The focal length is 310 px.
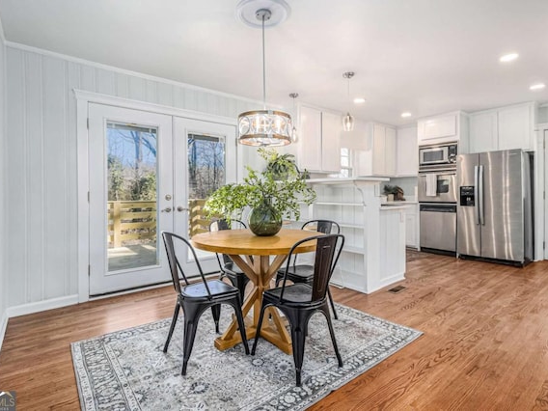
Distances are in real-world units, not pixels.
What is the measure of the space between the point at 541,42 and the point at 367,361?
3.30 m

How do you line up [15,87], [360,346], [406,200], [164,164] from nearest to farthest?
1. [360,346]
2. [15,87]
3. [164,164]
4. [406,200]

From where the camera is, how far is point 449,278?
4.16 m

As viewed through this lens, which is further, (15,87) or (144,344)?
(15,87)

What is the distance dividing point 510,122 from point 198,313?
5.79 m

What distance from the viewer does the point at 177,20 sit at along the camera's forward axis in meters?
2.51

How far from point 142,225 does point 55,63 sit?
1.84m

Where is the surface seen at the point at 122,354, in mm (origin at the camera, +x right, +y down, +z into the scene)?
(-1047, 1026, 2132)

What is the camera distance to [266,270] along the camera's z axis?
2.37 m

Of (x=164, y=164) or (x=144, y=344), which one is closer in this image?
(x=144, y=344)

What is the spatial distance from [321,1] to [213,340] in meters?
2.63

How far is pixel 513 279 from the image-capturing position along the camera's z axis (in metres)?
4.16

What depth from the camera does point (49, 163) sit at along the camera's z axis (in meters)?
3.01

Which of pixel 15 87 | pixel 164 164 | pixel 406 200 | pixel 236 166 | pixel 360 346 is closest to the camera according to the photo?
pixel 360 346

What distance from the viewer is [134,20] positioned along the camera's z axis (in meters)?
2.50

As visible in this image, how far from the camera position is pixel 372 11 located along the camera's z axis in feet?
8.02

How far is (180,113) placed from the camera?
3.88 meters

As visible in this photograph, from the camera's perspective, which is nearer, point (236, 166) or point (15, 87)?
point (15, 87)

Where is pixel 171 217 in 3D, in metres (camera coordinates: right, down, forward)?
(-1.26, 0.15, 3.82)

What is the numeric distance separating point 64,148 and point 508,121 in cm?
636

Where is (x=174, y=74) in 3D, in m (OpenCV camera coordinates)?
(-1.16, -1.51, 3.60)

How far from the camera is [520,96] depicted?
4.73 metres

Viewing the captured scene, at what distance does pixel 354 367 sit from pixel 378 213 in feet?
6.55
